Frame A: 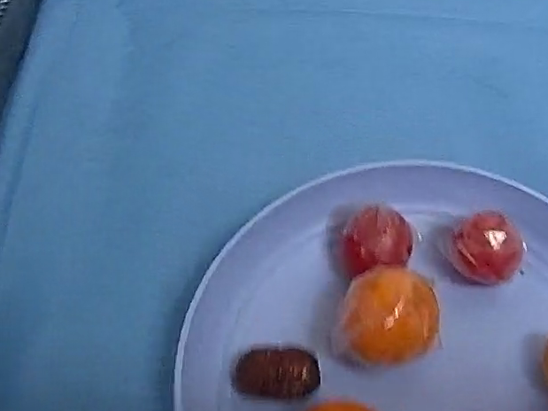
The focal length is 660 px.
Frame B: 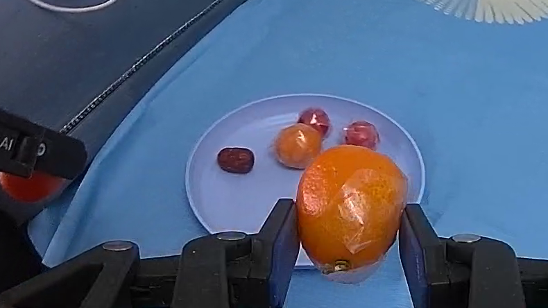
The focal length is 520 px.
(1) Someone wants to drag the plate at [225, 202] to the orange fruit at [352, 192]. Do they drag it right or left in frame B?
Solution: right
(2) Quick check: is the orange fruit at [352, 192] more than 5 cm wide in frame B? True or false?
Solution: false
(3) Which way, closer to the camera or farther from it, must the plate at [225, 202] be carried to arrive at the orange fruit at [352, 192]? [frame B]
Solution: closer
